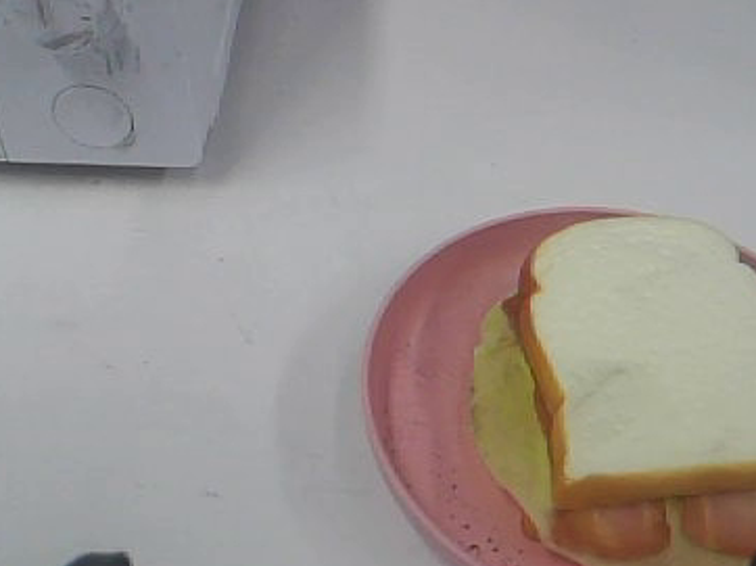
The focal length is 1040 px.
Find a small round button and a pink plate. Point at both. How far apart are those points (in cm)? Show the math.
Small round button: at (90, 115), depth: about 48.8 cm
Pink plate: at (424, 335), depth: about 45.5 cm
Offset across the image: about 18.7 cm
Depth offset = 48.8 - 45.5 = 3.3 cm
Total distance = sqrt(offset across the image^2 + depth offset^2) = sqrt(18.7^2 + 3.3^2) = 19.0 cm
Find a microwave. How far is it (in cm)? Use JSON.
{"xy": [15, 30], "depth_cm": 45.4}
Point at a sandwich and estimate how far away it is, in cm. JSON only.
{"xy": [660, 437], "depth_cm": 37.6}
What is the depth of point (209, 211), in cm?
51.8
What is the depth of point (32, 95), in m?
0.479
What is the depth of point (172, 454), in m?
0.425
